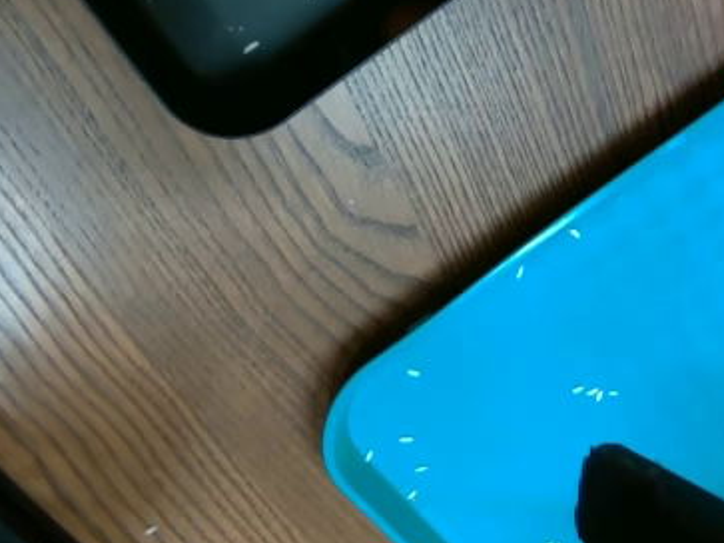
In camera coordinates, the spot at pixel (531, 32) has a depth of 9.4in.
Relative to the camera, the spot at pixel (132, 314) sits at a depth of 9.7in.
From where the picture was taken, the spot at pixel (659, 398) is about 13.2in away.
